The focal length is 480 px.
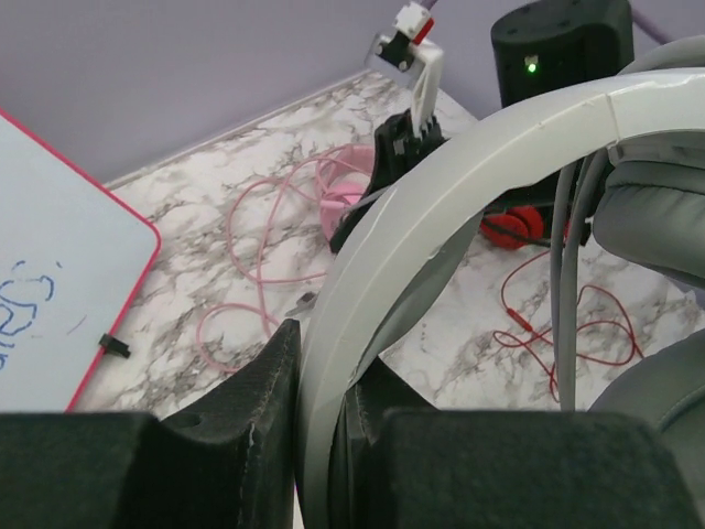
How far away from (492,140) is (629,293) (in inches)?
29.54

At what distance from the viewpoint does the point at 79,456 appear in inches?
1.27

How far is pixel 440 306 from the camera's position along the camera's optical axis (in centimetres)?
66.2

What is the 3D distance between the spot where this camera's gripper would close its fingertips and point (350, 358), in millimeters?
59

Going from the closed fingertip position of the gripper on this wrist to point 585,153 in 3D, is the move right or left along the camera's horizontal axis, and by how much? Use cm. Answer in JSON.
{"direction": "right", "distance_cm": 5.0}

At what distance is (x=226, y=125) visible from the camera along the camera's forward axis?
774 millimetres

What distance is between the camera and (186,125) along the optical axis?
72.1cm

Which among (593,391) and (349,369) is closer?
(349,369)

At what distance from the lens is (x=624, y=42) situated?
255mm

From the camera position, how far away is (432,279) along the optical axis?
0.099 meters

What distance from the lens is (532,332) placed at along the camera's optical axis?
0.661 m

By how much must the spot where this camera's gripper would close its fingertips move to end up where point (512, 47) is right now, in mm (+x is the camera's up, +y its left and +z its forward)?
(140, -97, 115)

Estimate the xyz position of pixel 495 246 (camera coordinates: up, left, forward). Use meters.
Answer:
(0.028, -0.217, 0.728)

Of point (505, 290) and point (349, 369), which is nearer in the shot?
point (349, 369)

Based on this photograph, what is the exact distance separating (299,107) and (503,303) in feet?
1.555

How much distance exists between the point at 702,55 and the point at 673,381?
3.36 inches

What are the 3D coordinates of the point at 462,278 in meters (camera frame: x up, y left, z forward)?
(-0.020, -0.158, 0.691)

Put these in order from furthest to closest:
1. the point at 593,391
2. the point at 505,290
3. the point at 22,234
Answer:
the point at 505,290
the point at 593,391
the point at 22,234

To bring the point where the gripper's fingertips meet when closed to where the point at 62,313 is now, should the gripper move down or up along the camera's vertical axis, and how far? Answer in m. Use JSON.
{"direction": "down", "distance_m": 0.032}

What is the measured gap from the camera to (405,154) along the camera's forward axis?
326mm

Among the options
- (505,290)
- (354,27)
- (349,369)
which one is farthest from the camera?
(354,27)

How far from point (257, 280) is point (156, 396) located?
0.190 metres

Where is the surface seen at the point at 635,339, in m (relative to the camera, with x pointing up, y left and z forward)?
(-0.108, -0.403, 0.678)

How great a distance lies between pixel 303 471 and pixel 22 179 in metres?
0.538

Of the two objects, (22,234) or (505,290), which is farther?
(505,290)

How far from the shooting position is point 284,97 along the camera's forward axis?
82.1 centimetres

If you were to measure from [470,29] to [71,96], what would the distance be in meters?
0.638
